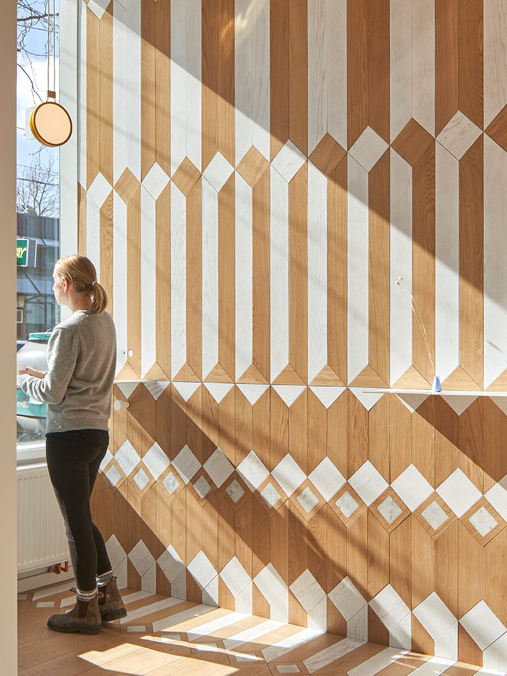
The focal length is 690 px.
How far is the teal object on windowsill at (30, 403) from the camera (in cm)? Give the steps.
Edges: (16, 407), (47, 407)
Real size ≈ 17.4 cm
Size in the image = 47 - 16 = 31 px
Depth = focal length × real size / size in the image = 690 × 17.4 / 31 = 387.3 cm
